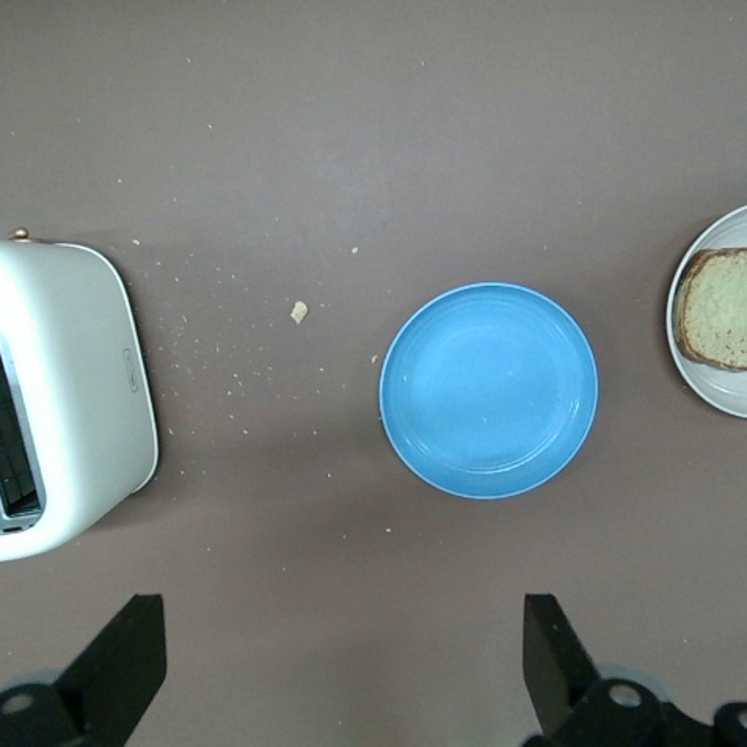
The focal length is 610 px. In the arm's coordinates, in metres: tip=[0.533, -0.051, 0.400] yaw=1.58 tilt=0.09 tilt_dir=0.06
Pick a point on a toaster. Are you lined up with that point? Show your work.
Toaster: pixel (22, 319)
Where the gripper would land: (371, 364)
Error right in the image ≈ -0.226 m
Error up in the image ≈ 0.061 m
Image right, in the arm's axes = (cos(yaw), sin(yaw)) = (cos(1.58), sin(1.58)) = (-0.009, 1.000)
Image up, in the arm's axes = (-sin(yaw), cos(yaw)) = (-1.000, -0.009)
Move = error right × image right + error up × image up = -0.226 × (-0.009, 1.000) + 0.061 × (-1.000, -0.009) = (-0.059, -0.227) m
Target = tip + move = (0.533, -0.051) + (-0.059, -0.227) = (0.474, -0.278) m
Distance to move = √((-0.059)² + (-0.227)²) = 0.235 m
Lined up (within 0.02 m)? 0.235 ≥ 0.02, so no
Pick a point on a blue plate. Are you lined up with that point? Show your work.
Blue plate: pixel (490, 386)
Where the gripper would land: (371, 364)
Error right in the image ≈ 0.110 m
Error up in the image ≈ -0.023 m
Image right, in the arm's axes = (cos(yaw), sin(yaw)) = (cos(1.58), sin(1.58)) = (-0.009, 1.000)
Image up, in the arm's axes = (-sin(yaw), cos(yaw)) = (-1.000, -0.009)
Move = error right × image right + error up × image up = 0.110 × (-0.009, 1.000) + (-0.023) × (-1.000, -0.009) = (0.022, 0.110) m
Target = tip + move = (0.533, -0.051) + (0.022, 0.110) = (0.555, 0.059) m
Distance to move = √(0.022² + 0.110²) = 0.112 m
Lined up (within 0.02 m)? 0.112 ≥ 0.02, so no
